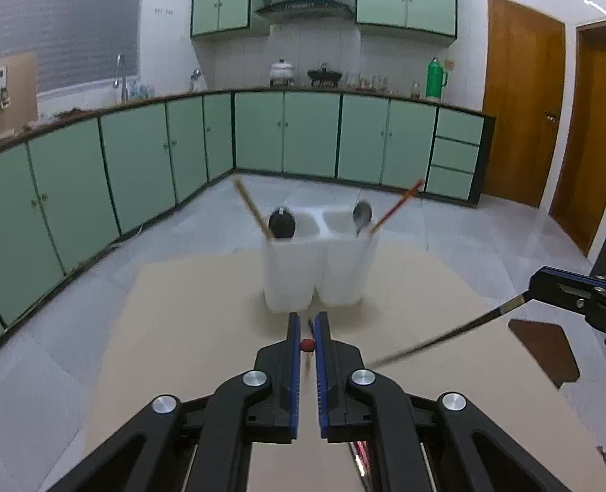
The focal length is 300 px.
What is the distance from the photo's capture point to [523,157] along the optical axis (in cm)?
212.8

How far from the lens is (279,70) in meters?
2.170

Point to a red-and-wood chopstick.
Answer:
(307, 344)

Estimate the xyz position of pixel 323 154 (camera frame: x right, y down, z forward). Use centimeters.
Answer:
(16.0, -73.0, 226.6)

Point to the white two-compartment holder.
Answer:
(319, 267)

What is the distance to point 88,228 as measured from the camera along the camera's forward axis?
1201mm

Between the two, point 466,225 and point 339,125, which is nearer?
point 466,225

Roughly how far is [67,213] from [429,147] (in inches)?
91.60

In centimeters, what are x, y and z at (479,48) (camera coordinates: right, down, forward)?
(155.4, -174.8, 178.8)

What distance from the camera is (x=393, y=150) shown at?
2068mm

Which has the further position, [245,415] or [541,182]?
[541,182]

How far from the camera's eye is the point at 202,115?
1.905 meters

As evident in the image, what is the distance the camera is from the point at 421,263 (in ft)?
1.663

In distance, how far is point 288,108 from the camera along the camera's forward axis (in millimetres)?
2145

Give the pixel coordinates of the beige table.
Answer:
[192, 317]

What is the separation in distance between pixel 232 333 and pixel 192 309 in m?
0.078

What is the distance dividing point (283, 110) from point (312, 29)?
94.2 centimetres

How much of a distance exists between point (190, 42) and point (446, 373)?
3.019 m

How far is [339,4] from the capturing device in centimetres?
165.0
